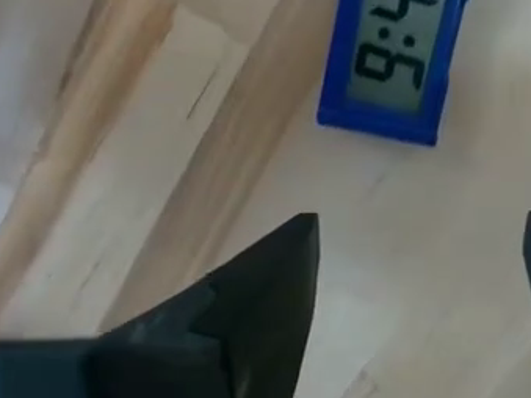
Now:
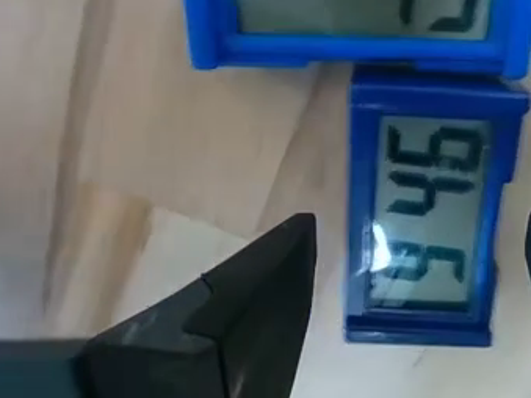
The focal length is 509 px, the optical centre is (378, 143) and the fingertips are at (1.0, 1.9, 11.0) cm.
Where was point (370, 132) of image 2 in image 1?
out of view
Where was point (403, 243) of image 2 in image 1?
[377, 44]
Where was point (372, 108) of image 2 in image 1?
out of view
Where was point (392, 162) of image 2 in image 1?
out of view
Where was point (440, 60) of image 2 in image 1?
out of view
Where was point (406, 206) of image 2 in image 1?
[384, 12]
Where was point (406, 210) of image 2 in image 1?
[384, 15]
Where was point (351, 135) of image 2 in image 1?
out of view
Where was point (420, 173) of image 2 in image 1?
out of view
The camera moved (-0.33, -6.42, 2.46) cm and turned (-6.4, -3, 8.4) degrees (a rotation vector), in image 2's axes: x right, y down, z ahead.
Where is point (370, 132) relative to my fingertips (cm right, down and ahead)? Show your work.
Same point in image 1: out of view, so can't triangulate
Depth ~ 9.8 cm
Right of the camera = (x - centre x) * depth / focal length = (370 - 378) * 9.8 / 509 = -0.2 cm
Down from the camera = (y - centre y) * depth / focal length = (132 - 143) * 9.8 / 509 = -0.2 cm
From the fingertips = (right, down, depth) - fingertips = (-0.2, -0.2, 9.8) - (1.0, 1.9, 11.0) = (-1.2, -2.1, -1.2) cm
Between the fingers? no
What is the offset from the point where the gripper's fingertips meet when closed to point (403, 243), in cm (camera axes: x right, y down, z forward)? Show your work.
Same point in image 1: (377, 44)
Lens distortion: small
Without the rotation = (377, 44) rotated by (6.4, 3, -8.4) degrees = (385, -17)
Parallax in y = -17 - 243 = -260 px
Pixels from centre = -17 - 143 = -160 px
Depth = (focal length * move down - pixels from centre * move ahead) / parallax = (509 * (-6.42) - (-160) * 2.46) / (-260) = (-3267.78 - (-393.6)) / (-260) = -2874.18 / (-260) = 11.1 cm
Right of the camera = (x - centre x) * depth / focal length = (403 - 378) * 11.1 / 509 = 0.5 cm
Down from the camera = (y - centre y) * depth / focal length = (243 - 143) * 11.1 / 509 = 2.2 cm
From the fingertips = (right, down, depth) - fingertips = (0.5, 2.2, 11.1) - (1.0, 1.9, 11.0) = (-0.5, 0.3, 0.1) cm
Between the fingers? yes
